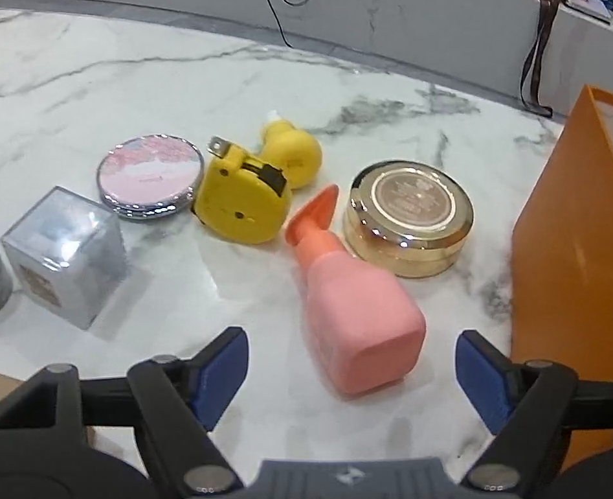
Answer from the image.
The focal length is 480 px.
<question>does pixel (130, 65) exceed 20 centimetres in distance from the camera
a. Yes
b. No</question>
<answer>a</answer>
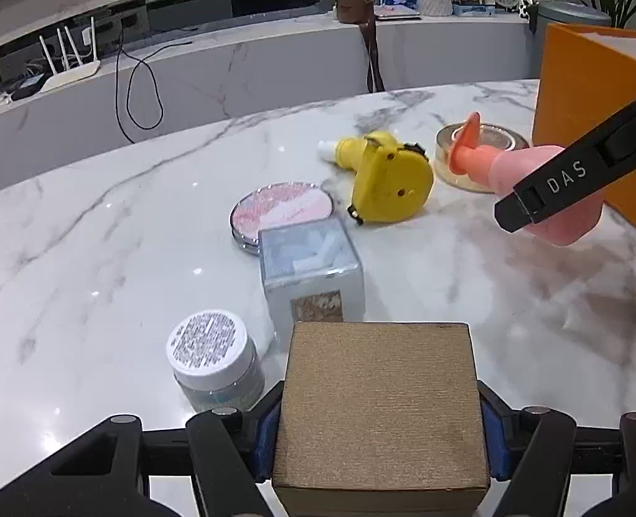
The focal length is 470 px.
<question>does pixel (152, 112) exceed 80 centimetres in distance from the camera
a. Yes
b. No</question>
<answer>a</answer>
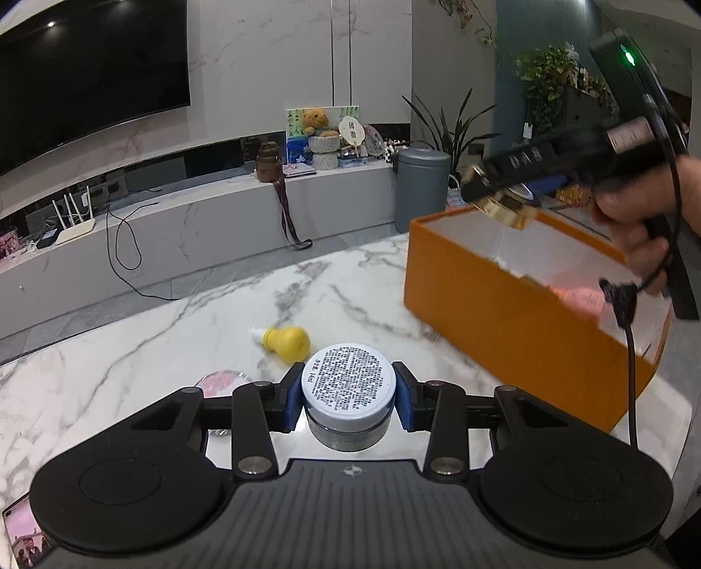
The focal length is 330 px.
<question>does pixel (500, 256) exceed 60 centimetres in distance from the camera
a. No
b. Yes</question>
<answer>a</answer>
